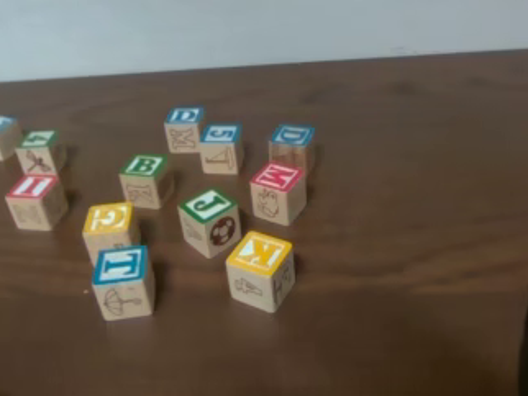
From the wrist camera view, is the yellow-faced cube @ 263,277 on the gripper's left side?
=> No.
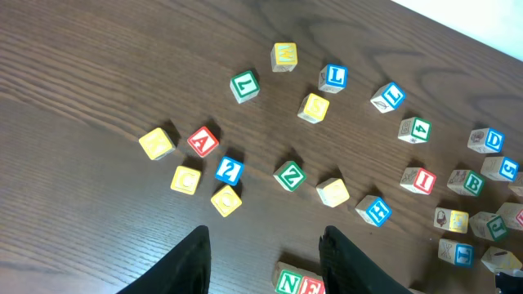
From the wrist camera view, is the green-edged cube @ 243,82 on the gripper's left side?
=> Yes.
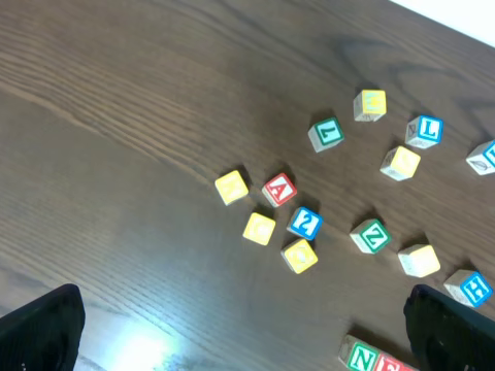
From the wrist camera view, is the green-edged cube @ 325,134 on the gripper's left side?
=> No.
